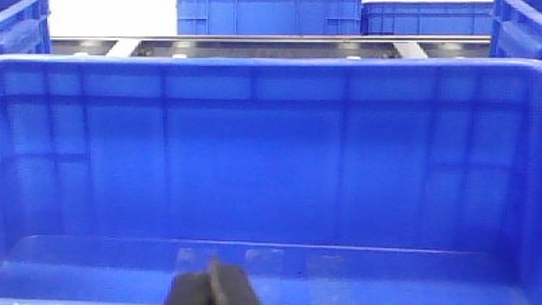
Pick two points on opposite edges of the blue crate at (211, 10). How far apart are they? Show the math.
True size ≈ 42.0 cm
Edge pixels: (177, 8), (360, 8)
Size in the image = 360 - 177 = 183 px
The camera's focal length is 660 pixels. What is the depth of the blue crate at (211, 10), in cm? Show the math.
Distance from the camera = focal length × true size / size in the image = 660 × 42.0 / 183 = 151.5 cm
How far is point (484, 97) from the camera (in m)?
0.489
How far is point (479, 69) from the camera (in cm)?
48.3
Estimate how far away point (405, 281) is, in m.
0.502
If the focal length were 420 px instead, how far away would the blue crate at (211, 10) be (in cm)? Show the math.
Distance from the camera = focal length × true size / size in the image = 420 × 42.0 / 183 = 96.4 cm
